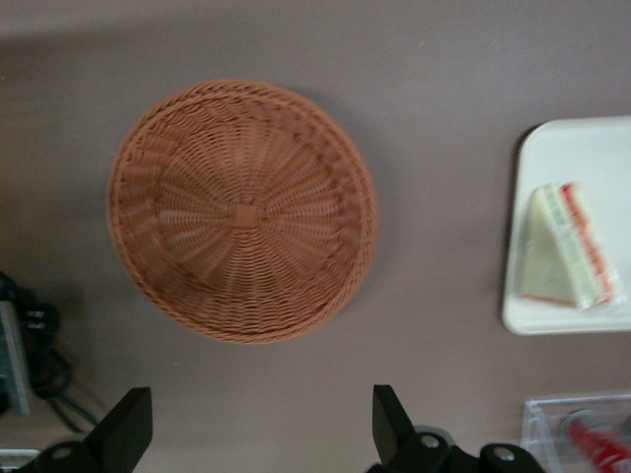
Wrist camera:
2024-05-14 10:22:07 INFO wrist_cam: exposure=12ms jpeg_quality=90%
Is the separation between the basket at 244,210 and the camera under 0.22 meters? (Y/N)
N
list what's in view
A round wicker basket, a sandwich on a white tray, a clear container with something red in it, some black cables and the black gripper fingers.
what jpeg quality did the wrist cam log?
90%
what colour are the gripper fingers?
black
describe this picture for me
A robot gripper is over a plain greyish surface with a round woven basket near the middle, a wedge-shaped sandwich on a tray to the right, and dark cables at the left edge.
